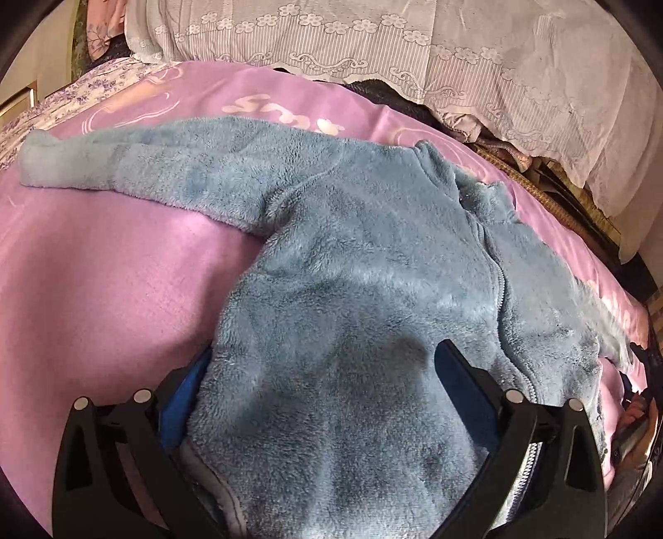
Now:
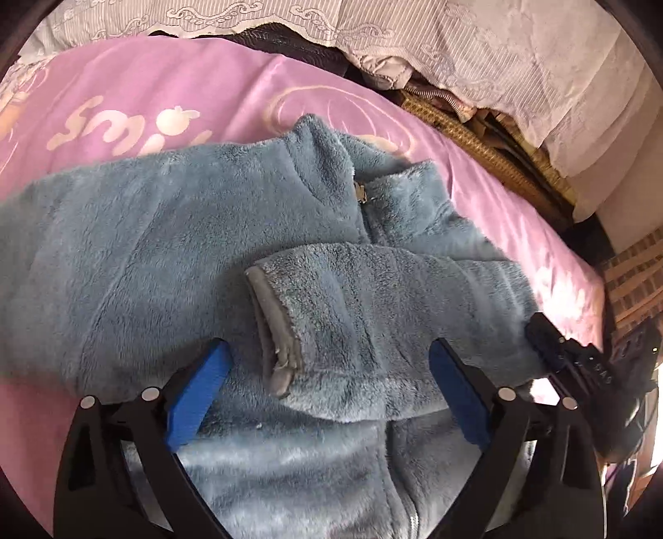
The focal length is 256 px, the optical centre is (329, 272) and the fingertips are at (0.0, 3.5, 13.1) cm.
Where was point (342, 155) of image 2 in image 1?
[447, 165]
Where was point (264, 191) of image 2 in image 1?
[405, 173]
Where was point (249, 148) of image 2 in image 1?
[394, 148]
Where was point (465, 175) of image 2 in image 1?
[524, 200]
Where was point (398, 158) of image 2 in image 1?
[478, 179]
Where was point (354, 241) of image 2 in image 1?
[461, 211]
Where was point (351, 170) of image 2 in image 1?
[453, 175]
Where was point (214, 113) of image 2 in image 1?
[354, 131]
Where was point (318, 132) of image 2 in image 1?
[432, 150]
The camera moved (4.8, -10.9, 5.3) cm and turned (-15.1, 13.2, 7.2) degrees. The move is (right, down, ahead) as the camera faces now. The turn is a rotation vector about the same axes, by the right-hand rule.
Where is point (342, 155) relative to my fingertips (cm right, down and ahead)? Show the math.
Same point in image 1: (447, 165)
Lens distortion: too large to triangulate
Depth ≈ 17.3 cm
Right of the camera ≈ 1.0 cm
Down from the camera ≈ -8.6 cm
Offset = (right, down, depth) - fingertips = (1.0, -8.6, 17.3) - (0.0, 3.5, 13.1) = (1.0, -12.1, 4.2) cm
Would closing now pinch that exact spot? no
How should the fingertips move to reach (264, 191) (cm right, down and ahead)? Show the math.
Same point in image 1: (405, 173)
Lens distortion: too large to triangulate
Depth ≈ 14.9 cm
Right of the camera ≈ -4.0 cm
Down from the camera ≈ -5.0 cm
Offset = (right, down, depth) - fingertips = (-4.0, -5.0, 14.9) - (0.0, 3.5, 13.1) = (-4.0, -8.5, 1.8) cm
Would closing now pinch that exact spot? no
